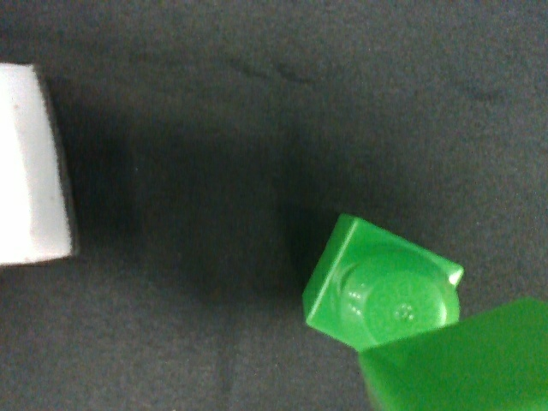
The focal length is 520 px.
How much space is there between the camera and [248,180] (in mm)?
171

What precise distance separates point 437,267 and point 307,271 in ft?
0.197

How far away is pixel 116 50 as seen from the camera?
0.172m

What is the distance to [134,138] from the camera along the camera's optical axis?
172 mm

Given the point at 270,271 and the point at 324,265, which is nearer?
the point at 324,265

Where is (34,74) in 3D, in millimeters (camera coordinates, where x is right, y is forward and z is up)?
(-74, 162, 41)

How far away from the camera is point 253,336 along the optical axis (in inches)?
6.76

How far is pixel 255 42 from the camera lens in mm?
171

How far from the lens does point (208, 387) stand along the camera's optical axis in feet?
0.564

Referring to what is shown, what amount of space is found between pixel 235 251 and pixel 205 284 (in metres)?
0.015

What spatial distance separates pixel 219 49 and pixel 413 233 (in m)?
0.087

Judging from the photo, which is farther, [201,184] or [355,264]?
[201,184]

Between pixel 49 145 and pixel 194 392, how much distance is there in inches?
3.58

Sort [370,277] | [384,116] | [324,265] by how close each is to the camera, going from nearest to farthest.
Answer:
[370,277], [324,265], [384,116]

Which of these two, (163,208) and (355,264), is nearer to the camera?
(355,264)

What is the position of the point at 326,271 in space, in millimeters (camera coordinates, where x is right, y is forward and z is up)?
(14, 137, -17)

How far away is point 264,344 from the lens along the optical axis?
0.172 meters

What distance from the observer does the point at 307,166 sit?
17.1cm

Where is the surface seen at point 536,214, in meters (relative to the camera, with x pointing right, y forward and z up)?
(0.084, 0.169, -0.003)

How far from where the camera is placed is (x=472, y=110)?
6.67 inches

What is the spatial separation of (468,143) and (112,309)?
0.421 feet

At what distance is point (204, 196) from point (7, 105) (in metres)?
0.062

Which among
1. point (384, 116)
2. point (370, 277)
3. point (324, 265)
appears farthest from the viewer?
point (384, 116)
